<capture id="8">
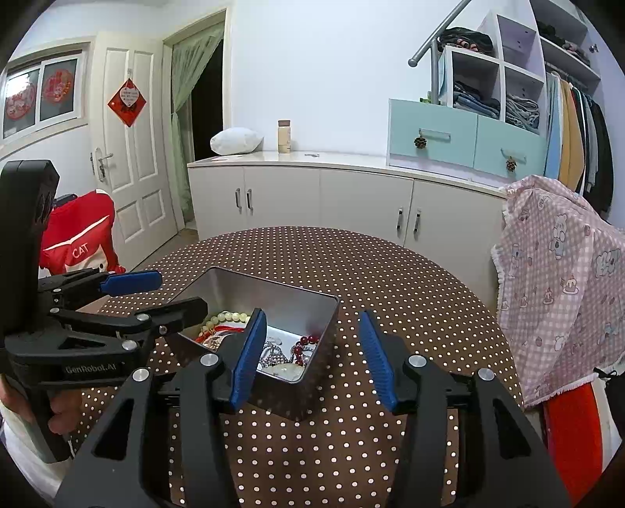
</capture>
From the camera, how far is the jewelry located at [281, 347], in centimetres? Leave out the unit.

23.3

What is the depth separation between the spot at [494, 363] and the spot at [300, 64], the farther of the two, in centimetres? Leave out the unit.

92.5

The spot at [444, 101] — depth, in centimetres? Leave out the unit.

73.5

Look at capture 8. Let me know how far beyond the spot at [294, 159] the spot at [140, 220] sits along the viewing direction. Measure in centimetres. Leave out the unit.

62.3

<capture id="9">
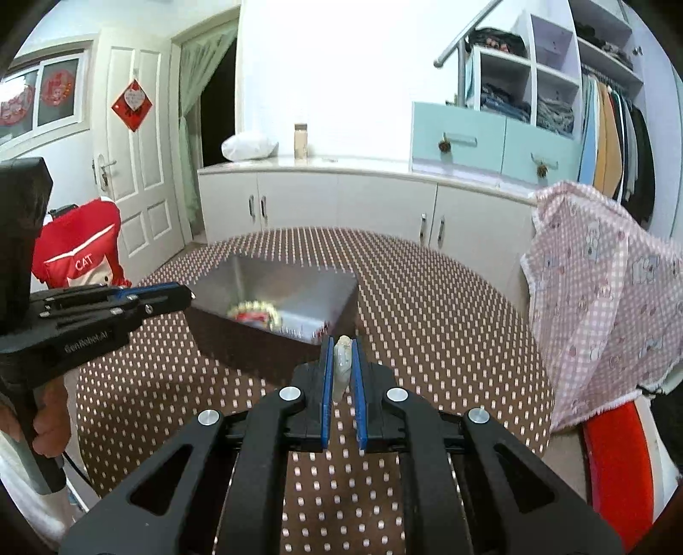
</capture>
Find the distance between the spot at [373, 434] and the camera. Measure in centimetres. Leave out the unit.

6.0

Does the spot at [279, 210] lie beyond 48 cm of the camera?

yes

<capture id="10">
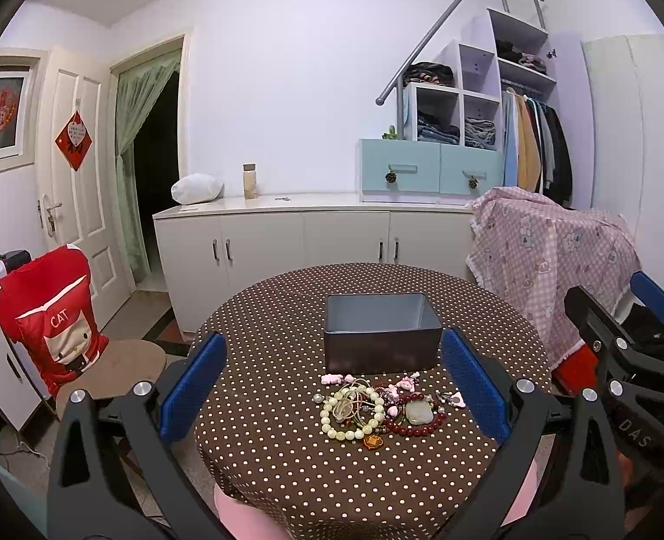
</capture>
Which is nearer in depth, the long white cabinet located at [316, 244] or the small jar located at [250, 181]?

long white cabinet

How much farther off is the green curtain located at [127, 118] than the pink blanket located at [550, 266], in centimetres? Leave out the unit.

78.4

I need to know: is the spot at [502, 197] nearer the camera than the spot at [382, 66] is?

yes

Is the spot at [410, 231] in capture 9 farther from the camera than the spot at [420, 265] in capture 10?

no

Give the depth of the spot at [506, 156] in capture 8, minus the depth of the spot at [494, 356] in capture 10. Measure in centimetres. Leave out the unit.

36.6

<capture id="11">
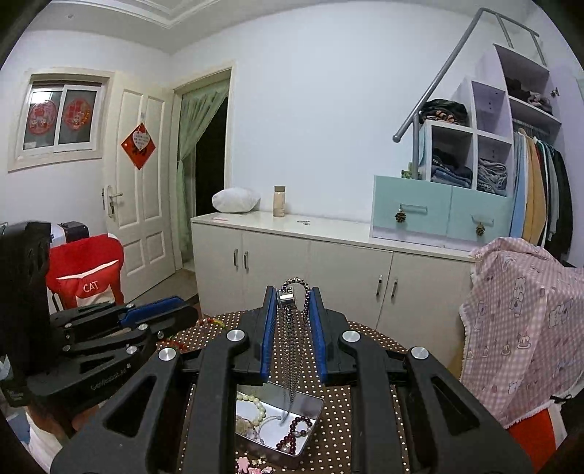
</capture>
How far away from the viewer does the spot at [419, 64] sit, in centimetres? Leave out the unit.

94.4

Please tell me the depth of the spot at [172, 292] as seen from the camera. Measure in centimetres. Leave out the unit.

185.9

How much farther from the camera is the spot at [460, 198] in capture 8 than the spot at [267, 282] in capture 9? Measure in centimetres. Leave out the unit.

50.0

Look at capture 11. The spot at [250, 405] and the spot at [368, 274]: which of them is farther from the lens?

spot at [368, 274]

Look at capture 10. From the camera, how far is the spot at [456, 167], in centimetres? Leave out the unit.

109.6

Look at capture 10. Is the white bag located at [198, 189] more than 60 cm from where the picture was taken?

yes

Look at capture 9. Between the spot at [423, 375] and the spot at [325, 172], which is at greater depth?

spot at [325, 172]

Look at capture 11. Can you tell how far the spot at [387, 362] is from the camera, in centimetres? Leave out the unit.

6.8

